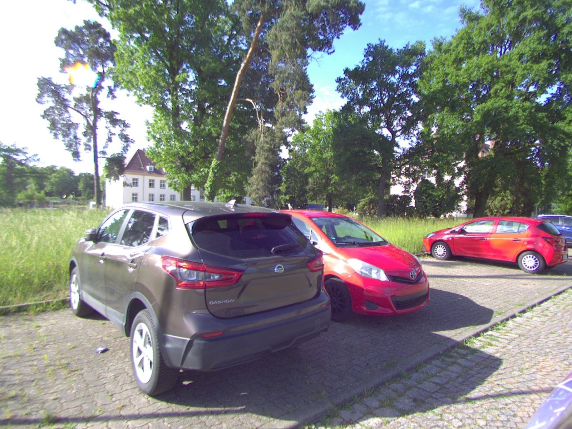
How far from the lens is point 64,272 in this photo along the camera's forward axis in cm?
608

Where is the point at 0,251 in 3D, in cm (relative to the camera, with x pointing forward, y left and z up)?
(659, 531, -66)

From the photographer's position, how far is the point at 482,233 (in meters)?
10.7

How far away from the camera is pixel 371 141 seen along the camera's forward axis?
2939cm

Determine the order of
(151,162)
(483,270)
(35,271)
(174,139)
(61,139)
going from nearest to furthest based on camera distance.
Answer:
(35,271), (483,270), (174,139), (151,162), (61,139)

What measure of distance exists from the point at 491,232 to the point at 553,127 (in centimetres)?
3036

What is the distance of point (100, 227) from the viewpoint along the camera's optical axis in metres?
4.51

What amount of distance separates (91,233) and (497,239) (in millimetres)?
10414

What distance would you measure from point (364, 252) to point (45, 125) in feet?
150

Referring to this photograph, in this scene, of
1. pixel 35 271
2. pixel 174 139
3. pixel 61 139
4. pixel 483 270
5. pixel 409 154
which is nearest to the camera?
pixel 35 271

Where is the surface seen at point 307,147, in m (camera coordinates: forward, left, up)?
(60.00, -3.60, 10.94)

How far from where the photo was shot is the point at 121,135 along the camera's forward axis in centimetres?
4131

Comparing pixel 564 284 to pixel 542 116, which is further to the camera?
pixel 542 116

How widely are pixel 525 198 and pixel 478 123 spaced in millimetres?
20924

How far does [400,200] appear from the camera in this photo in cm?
4239

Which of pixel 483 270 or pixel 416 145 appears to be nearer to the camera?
pixel 483 270

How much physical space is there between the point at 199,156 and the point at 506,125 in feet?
93.8

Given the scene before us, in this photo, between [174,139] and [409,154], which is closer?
[174,139]

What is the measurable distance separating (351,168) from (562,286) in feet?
91.8

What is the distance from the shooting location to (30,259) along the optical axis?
20.6ft

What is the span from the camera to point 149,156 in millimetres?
31160

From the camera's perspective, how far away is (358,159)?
34.1m

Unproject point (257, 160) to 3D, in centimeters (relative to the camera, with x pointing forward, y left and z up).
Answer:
(2507, 203, 370)
